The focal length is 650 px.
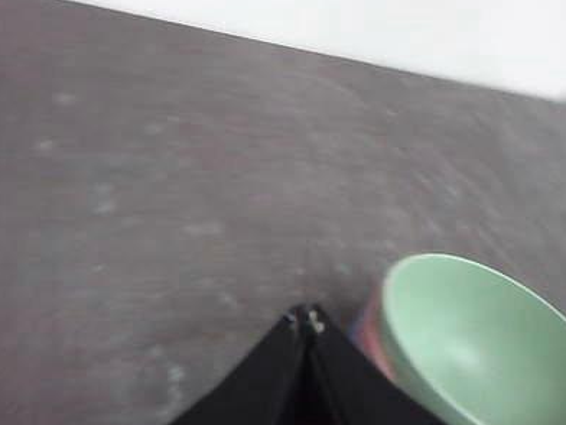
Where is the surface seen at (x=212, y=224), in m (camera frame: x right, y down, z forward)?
(-0.058, 0.010, 0.542)

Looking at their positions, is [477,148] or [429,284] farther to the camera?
[477,148]

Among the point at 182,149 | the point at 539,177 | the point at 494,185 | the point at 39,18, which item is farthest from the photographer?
the point at 539,177

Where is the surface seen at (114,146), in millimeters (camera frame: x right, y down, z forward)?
(-146, -57, 575)

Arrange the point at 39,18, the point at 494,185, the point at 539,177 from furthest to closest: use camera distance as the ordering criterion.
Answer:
the point at 539,177
the point at 494,185
the point at 39,18

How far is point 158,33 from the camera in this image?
0.758m

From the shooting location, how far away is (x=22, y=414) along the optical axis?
36.8cm

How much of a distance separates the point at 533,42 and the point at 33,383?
0.868m

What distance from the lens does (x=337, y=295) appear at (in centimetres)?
52.8

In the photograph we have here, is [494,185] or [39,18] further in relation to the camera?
[494,185]

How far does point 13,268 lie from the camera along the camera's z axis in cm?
44.0

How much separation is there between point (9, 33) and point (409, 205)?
1.417 ft

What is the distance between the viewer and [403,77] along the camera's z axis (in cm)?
92.1

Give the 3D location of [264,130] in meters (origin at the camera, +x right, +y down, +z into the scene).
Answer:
(-0.019, -0.085, 0.682)

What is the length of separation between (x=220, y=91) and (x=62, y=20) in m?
0.181

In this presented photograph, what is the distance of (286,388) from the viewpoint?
100 mm

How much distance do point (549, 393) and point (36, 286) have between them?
0.337 meters

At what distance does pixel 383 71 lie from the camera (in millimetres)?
913

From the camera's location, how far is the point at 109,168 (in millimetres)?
550

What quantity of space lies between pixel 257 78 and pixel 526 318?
44.2cm

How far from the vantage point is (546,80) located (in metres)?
1.041

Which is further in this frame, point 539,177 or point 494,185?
point 539,177

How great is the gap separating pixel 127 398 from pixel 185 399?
0.035 metres
